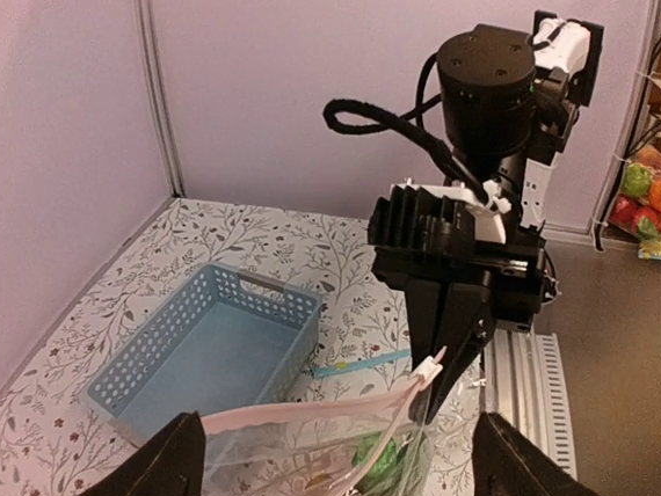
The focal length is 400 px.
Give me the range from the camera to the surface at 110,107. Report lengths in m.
Roughly 0.695 m from the viewpoint.
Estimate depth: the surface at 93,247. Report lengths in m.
0.707 m, roughly.
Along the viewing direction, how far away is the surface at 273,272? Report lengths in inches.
27.8 in.
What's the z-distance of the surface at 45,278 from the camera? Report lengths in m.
That's 0.588 m.
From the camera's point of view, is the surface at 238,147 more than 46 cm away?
yes
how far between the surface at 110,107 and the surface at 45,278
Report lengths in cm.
Roughly 36.7 cm in a straight line.
